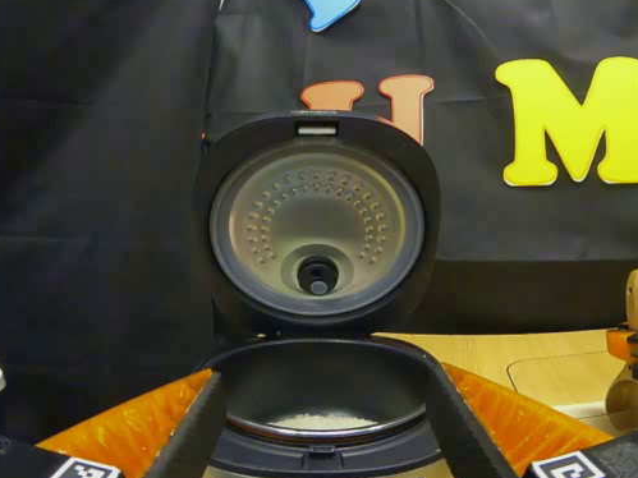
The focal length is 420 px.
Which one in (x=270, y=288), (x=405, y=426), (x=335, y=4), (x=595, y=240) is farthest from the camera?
(x=335, y=4)

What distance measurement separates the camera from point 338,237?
36.5cm

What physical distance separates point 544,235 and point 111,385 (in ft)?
3.318

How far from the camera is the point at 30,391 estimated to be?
0.688 metres

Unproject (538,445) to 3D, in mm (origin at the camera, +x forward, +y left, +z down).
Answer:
(83, -56, 63)

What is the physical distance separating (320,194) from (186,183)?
71.5cm

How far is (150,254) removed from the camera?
0.903 meters

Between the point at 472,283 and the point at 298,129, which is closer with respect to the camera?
the point at 298,129

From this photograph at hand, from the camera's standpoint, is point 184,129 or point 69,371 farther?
point 184,129

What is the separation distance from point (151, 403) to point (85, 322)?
2.733 ft

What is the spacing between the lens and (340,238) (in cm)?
36.6

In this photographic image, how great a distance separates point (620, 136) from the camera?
22.91 inches

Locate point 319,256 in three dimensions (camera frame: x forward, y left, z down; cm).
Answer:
(37.3, 0.0, 1.8)

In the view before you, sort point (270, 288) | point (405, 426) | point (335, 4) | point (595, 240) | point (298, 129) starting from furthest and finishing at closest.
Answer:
point (335, 4)
point (595, 240)
point (270, 288)
point (298, 129)
point (405, 426)

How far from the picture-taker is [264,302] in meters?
0.385

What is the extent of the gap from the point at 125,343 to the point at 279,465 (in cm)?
80.5

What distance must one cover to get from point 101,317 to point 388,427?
80.6 centimetres

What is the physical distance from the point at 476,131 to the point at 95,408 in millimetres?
1104

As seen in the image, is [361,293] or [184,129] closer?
[361,293]

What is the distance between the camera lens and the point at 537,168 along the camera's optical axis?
67.9cm

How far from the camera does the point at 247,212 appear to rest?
34.7 centimetres

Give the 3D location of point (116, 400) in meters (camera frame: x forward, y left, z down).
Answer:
(0.830, 0.487, 0.455)

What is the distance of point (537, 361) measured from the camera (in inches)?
23.15
